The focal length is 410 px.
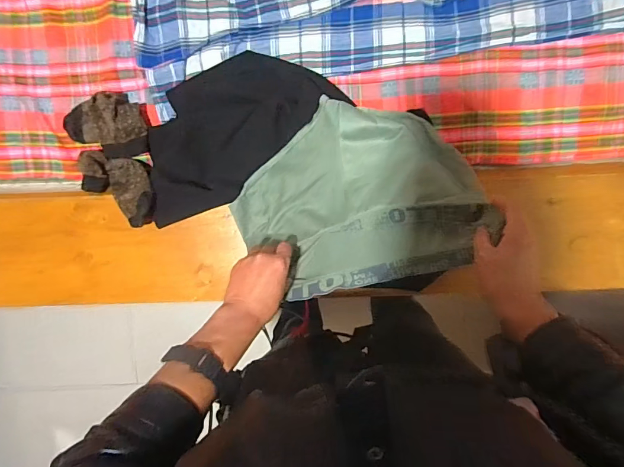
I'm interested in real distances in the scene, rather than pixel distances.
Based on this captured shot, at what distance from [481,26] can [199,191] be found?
21.95 inches

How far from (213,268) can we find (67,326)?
1.45 metres

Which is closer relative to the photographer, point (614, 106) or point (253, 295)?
point (253, 295)

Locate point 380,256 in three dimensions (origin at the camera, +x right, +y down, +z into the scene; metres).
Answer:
(0.109, 0.036, 0.649)

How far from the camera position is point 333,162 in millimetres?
667

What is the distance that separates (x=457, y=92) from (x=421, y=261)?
0.32m

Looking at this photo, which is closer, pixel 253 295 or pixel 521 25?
pixel 253 295

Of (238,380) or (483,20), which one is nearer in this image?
(238,380)

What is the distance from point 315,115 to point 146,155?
33.1 centimetres

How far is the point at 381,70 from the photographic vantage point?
70.9cm

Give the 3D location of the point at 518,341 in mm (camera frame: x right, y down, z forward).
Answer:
(243, 127, 481)

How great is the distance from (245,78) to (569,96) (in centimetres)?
54.6

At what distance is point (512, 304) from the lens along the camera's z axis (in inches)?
19.17

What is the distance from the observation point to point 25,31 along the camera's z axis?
0.73 meters

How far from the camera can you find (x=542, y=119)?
697 millimetres

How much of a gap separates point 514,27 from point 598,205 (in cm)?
33.2

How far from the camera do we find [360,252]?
2.183ft

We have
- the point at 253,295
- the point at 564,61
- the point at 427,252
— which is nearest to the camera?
the point at 253,295

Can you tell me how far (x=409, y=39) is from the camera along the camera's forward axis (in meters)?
0.70

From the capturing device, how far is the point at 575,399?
1.306ft

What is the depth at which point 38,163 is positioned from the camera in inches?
30.46

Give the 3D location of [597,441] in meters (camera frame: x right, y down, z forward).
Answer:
(0.260, 0.191, 0.373)

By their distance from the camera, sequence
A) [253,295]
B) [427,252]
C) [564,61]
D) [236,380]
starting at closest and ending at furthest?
[236,380], [253,295], [427,252], [564,61]
